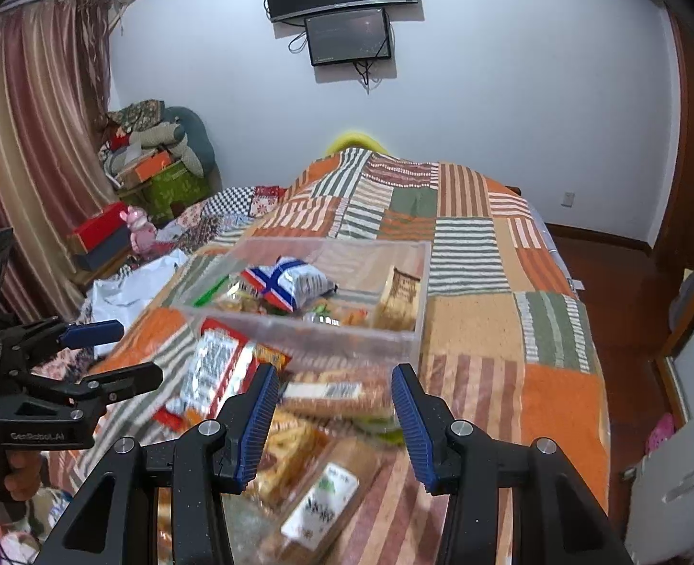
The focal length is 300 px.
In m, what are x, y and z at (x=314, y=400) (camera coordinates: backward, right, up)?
(-0.219, -0.025, -0.092)

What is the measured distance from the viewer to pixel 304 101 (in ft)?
4.50

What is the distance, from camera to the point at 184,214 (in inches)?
46.25

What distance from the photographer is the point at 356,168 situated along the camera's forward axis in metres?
0.72

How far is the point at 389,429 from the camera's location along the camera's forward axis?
193 mm

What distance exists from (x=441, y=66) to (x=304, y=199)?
3.682ft

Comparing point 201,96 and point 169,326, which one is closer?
point 169,326

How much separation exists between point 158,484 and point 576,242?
203.6 centimetres

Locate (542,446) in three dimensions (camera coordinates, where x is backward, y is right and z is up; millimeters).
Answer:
(-61, 57, -45)

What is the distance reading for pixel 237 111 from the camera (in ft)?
4.75

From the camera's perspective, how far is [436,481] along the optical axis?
6.0cm

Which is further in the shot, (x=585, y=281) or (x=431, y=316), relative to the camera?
(x=585, y=281)

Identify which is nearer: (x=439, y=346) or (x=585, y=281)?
(x=439, y=346)

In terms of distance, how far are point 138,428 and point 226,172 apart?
1814 mm

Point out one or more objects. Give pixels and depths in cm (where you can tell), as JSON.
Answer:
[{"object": "bed", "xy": [557, 394], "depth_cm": 21.6}, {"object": "clear bin", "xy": [294, 325]}, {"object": "blue-and-white bag", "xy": [289, 282], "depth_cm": 31.7}]

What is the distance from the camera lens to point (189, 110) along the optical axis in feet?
4.70

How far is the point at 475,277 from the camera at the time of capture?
0.41 m

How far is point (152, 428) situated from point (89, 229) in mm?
1056
